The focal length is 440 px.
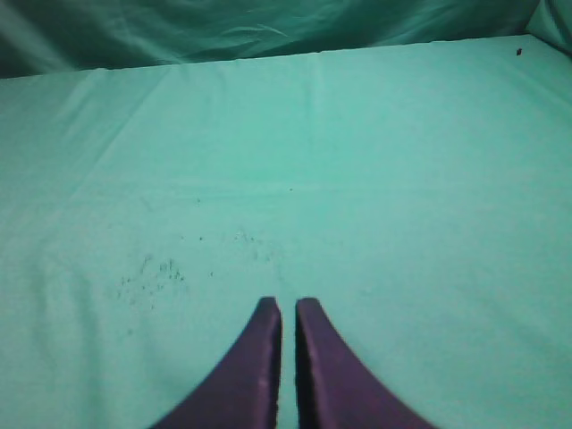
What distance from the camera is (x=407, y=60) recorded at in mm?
578

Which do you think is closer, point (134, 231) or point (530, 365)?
point (530, 365)

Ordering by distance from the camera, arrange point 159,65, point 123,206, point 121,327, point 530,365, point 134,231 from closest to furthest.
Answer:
point 530,365
point 121,327
point 134,231
point 123,206
point 159,65

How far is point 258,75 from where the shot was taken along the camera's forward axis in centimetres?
61.0

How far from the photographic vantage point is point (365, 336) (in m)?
0.260

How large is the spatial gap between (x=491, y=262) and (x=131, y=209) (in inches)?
11.69

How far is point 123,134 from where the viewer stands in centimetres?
52.3

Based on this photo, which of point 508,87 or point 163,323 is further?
point 508,87

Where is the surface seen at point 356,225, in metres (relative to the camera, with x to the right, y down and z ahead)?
(0.053, 0.021, 0.338)

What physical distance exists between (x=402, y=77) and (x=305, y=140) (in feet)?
0.576

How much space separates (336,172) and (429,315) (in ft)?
0.550

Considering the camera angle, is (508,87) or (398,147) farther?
(508,87)

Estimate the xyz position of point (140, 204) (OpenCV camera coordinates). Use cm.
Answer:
(-13.5, 0.5, 40.3)

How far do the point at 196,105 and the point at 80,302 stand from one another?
0.312 m

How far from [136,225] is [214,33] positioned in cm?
42.6

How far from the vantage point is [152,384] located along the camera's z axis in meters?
0.255

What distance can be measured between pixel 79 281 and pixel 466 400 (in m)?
0.273

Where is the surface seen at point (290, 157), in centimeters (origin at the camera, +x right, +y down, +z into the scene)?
(0.3, -4.0, 43.0)

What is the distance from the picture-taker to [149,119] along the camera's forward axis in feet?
1.796

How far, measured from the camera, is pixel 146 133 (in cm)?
51.7

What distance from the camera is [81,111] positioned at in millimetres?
597

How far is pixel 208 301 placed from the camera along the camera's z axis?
298 millimetres

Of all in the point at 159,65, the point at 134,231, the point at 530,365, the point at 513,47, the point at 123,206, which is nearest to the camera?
the point at 530,365
